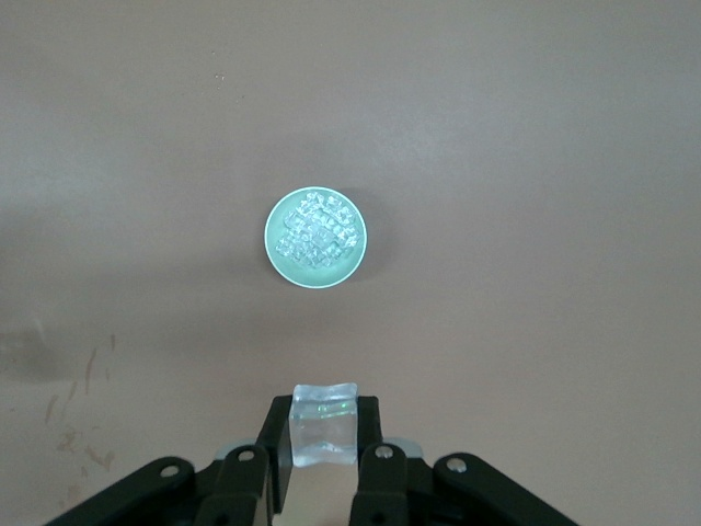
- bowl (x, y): (275,256)
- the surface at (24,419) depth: 66.2 centimetres
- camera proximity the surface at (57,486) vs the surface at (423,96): the surface at (423,96)
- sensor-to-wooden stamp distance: not in this picture
